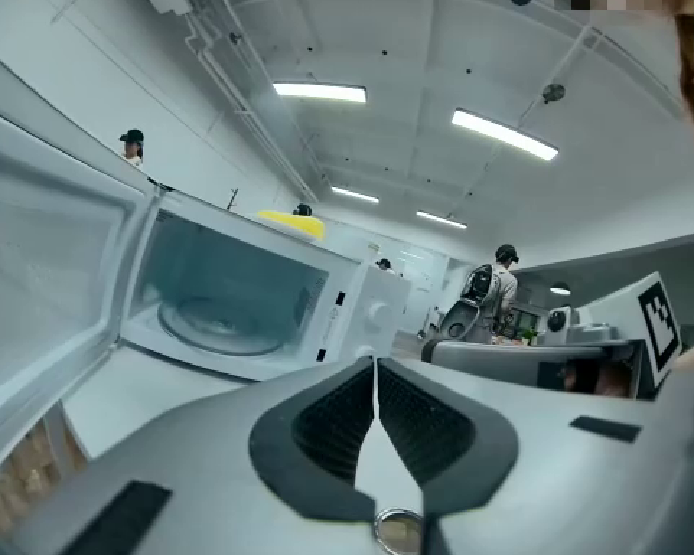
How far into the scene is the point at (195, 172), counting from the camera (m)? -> 2.6
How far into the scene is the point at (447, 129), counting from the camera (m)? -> 2.5
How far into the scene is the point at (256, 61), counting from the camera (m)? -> 1.8
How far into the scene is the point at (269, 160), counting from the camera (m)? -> 3.9
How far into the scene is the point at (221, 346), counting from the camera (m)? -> 0.3
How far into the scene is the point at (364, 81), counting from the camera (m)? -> 2.2
